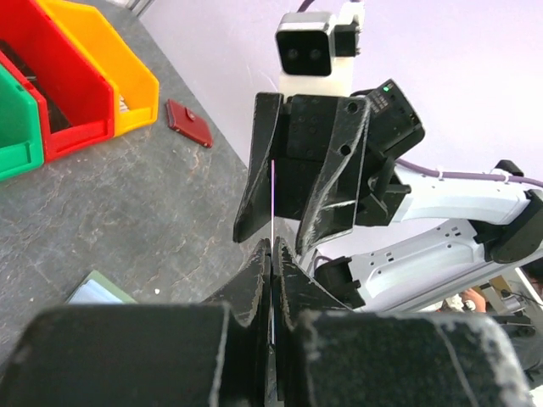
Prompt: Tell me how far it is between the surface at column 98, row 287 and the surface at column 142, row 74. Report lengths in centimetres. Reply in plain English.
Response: 34.3cm

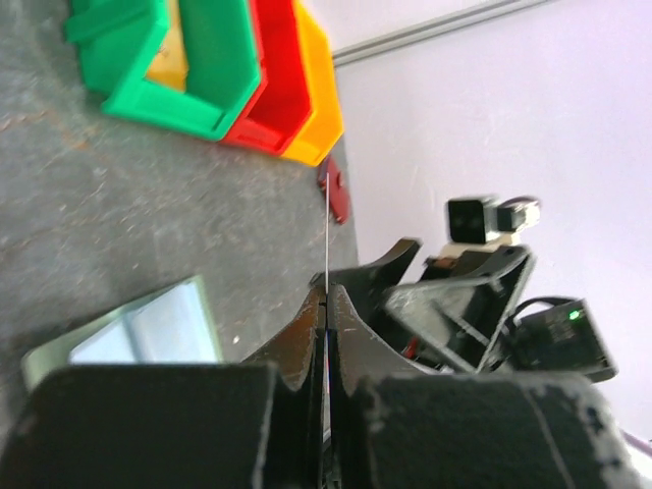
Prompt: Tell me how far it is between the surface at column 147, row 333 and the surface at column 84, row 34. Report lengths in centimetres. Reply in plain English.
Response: 19.9cm

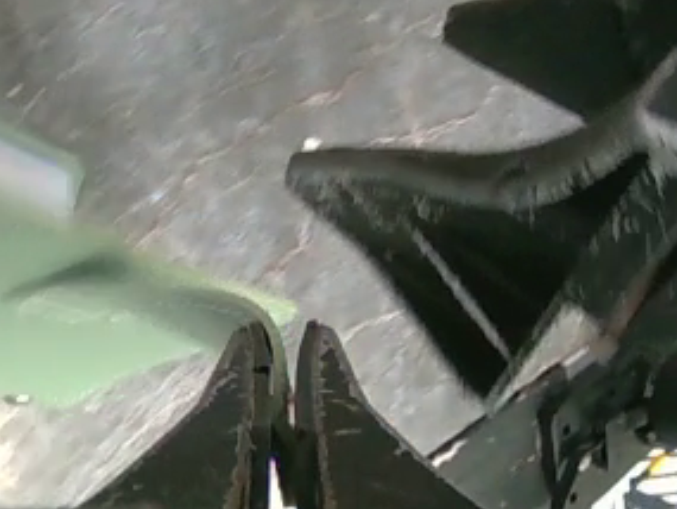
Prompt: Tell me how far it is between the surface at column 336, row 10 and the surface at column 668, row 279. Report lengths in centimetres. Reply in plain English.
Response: 19.0cm

